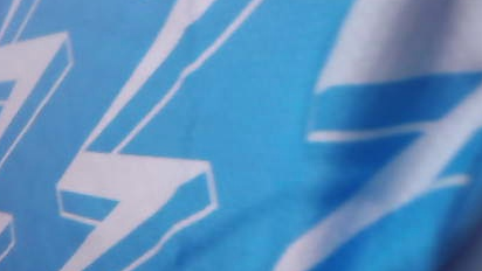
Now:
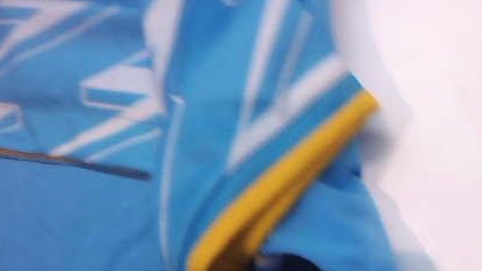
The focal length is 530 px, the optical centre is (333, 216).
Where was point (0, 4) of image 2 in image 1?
out of view
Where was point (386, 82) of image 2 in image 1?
out of view
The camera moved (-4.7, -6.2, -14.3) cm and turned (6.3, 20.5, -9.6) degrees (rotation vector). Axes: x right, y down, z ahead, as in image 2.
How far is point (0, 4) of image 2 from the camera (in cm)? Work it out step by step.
Same point in image 1: out of view, so can't triangulate
Depth by eye ≈ 31.6 cm
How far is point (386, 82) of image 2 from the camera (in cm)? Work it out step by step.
Same point in image 1: out of view, so can't triangulate
Depth by eye ≈ 25.5 cm
